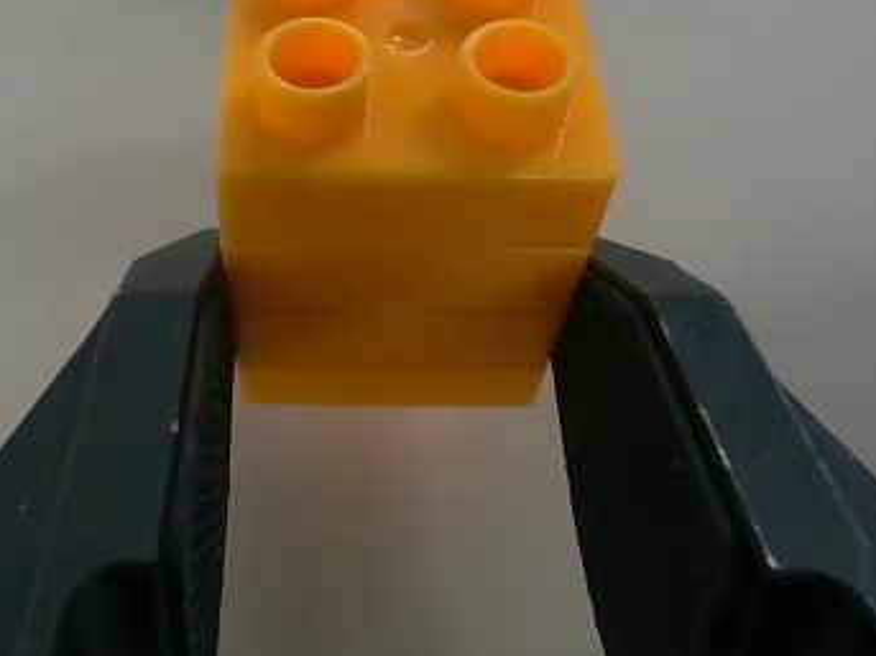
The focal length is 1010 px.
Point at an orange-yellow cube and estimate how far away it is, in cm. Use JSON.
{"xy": [420, 154], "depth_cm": 8.2}
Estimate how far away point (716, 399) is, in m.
0.068
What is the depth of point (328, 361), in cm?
9.7
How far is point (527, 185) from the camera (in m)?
0.080
